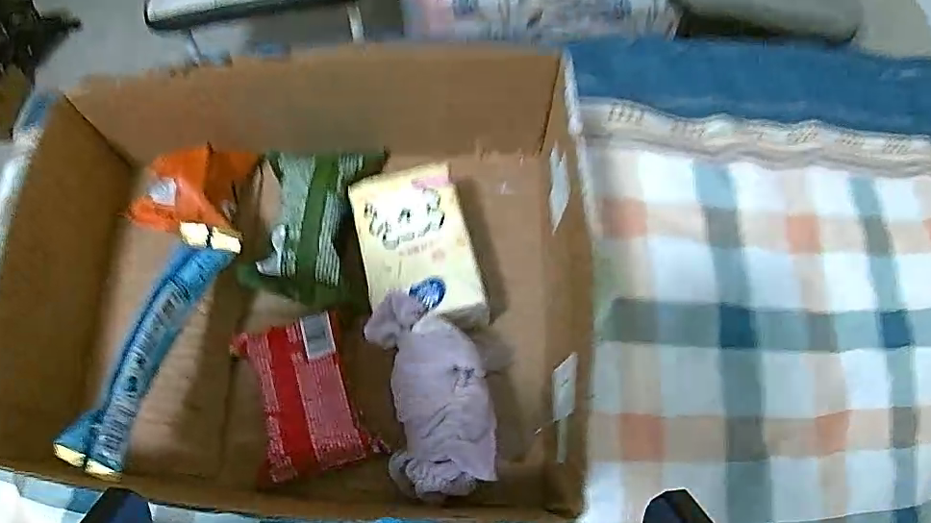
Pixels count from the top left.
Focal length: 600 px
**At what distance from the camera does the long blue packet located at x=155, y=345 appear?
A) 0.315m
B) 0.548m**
A

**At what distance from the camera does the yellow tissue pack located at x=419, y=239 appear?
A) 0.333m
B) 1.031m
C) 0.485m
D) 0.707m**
A

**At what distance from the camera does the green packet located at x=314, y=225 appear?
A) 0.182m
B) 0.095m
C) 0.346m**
C

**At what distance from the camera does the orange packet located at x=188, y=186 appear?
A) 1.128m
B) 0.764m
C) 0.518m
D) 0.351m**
D

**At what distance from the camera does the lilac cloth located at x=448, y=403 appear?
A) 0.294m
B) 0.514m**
A

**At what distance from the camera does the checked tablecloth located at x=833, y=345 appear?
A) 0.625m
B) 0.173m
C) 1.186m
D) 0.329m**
D

